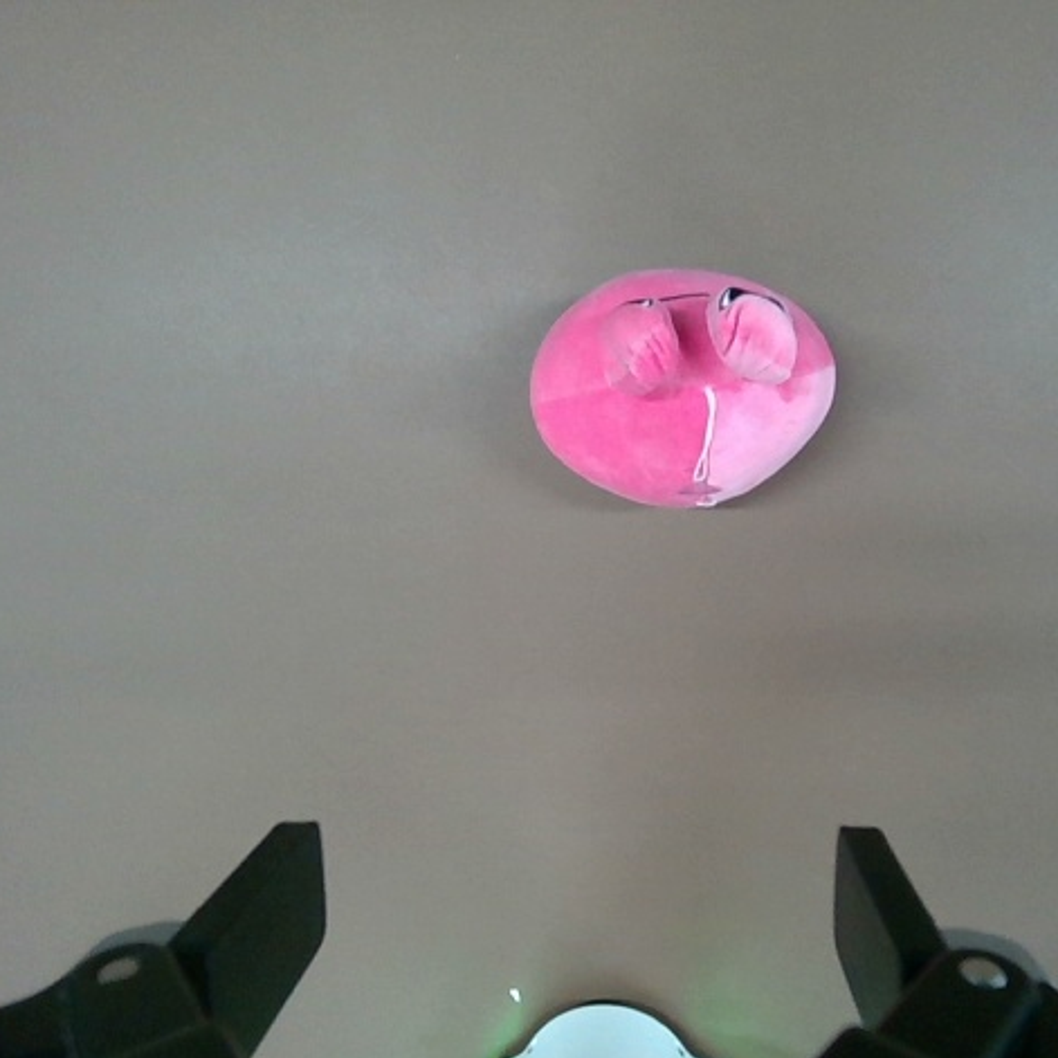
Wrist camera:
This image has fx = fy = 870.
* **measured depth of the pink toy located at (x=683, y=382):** 19.3 in
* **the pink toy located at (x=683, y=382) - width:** 7.0 in
